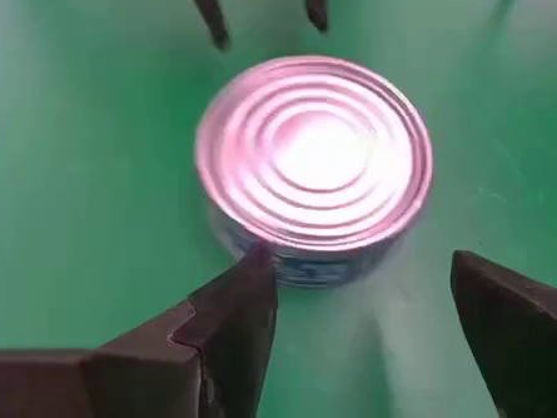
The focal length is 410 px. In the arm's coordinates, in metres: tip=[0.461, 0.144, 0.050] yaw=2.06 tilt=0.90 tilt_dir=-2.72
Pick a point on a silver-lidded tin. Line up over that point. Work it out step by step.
Silver-lidded tin: pixel (314, 149)
Where the gripper would land: (349, 310)
Offset right in the picture ≈ -0.016 m
Offset up in the picture ≈ 0.041 m
Picture right, in the arm's axes = (cos(yaw), sin(yaw)) = (cos(2.06), sin(2.06)) = (-0.470, 0.883)
Picture up, in the arm's axes = (-sin(yaw), cos(yaw)) = (-0.883, -0.470)
Move = offset right × picture right + offset up × picture up = -0.016 × (-0.470, 0.883) + 0.041 × (-0.883, -0.470) = (-0.029, -0.033) m
Goal = tip + move = (0.461, 0.144) + (-0.029, -0.033) = (0.432, 0.111) m
Length of the move = √((-0.029)² + (-0.033)²) = 0.044 m
Lined up already (within 0.02 m)? 0.044 ≥ 0.02, so no
